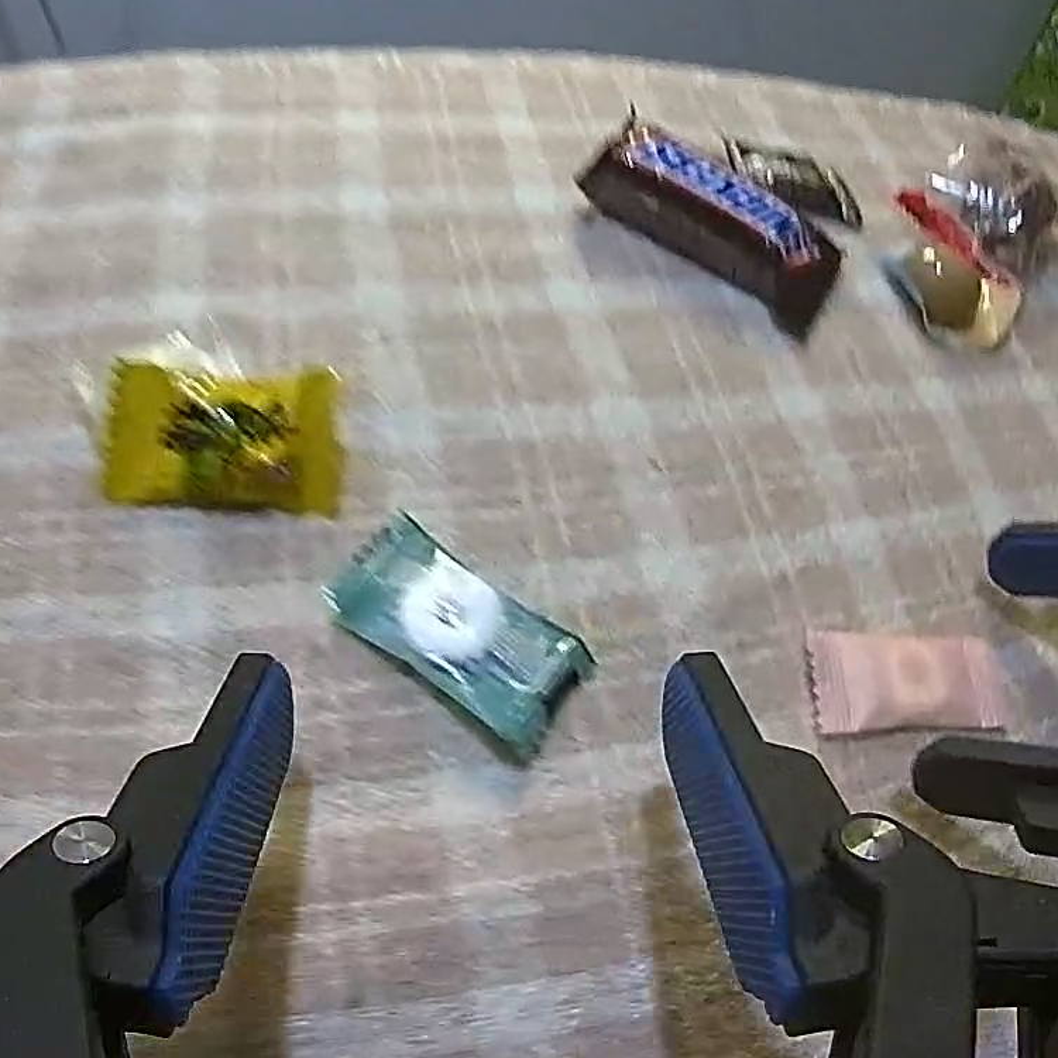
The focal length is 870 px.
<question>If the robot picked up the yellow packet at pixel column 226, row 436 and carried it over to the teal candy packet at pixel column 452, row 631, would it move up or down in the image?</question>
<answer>down</answer>
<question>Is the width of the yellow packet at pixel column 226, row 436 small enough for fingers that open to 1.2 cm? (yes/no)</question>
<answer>no</answer>
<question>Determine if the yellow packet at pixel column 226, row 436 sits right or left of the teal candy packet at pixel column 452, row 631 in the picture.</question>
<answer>left</answer>
